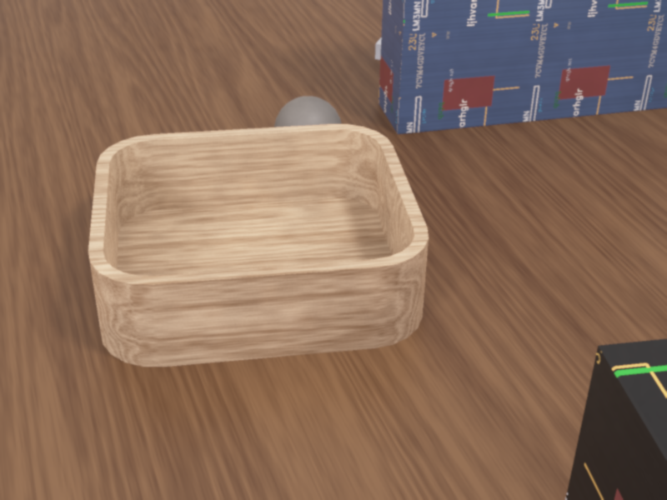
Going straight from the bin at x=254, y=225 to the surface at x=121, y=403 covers 18.3 cm.
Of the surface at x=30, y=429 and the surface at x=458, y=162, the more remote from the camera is the surface at x=458, y=162.
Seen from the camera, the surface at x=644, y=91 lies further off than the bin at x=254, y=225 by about 14.9 cm.
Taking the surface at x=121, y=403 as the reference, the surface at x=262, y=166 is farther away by 14.9 cm.
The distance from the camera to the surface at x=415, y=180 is 72.9 cm.
